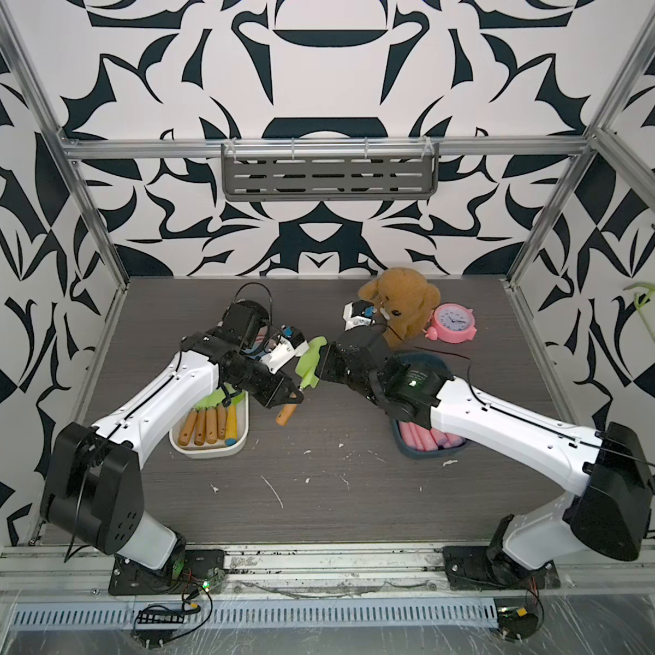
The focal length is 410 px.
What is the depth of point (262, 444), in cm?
90.9
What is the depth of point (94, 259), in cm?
112.5
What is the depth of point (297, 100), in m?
0.886
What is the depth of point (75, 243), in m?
1.031
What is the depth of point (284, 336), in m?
0.759
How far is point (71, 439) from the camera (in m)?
0.457
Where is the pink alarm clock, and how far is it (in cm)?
(450, 322), 110.1 cm
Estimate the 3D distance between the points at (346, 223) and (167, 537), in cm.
85.8
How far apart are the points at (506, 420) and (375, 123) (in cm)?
70.4
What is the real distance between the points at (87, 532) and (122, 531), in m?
0.037
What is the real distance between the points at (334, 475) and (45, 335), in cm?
70.4
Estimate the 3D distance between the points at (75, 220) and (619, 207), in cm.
125.8
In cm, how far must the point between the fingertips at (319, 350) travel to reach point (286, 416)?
14.6
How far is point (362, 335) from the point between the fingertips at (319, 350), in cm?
22.0
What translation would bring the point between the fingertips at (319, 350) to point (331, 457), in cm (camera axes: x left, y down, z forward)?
-2.9, 23.8, 9.7
